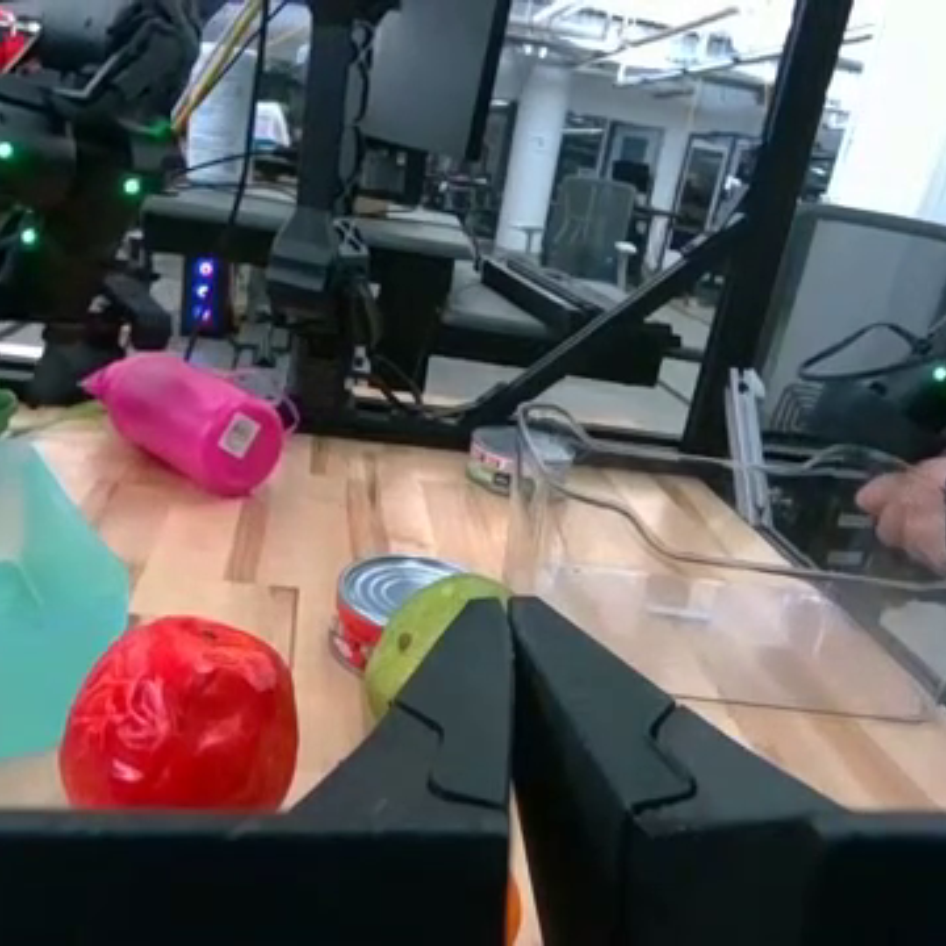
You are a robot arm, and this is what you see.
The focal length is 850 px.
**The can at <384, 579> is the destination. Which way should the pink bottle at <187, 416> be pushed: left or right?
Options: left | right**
right

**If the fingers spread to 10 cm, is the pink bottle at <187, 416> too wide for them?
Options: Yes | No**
No

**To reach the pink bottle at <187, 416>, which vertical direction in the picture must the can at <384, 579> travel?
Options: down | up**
up

